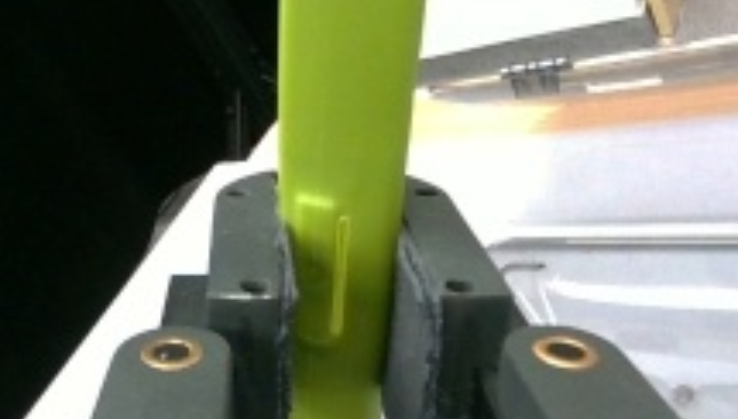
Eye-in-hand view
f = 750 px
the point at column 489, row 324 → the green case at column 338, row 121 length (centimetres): 3
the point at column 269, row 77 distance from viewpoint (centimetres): 161
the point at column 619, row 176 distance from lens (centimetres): 40
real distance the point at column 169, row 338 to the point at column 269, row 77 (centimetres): 158
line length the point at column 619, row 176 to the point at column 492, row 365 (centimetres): 34
